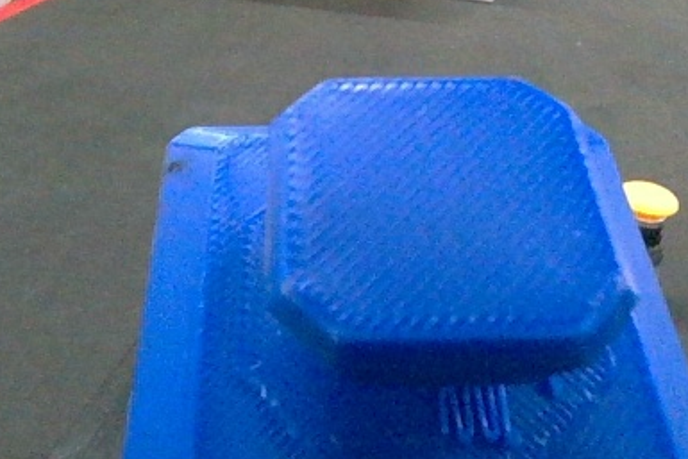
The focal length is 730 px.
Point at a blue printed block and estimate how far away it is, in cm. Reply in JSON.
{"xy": [438, 308], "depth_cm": 6.2}
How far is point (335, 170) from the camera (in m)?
0.07
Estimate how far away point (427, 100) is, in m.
0.07
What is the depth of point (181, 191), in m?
0.07
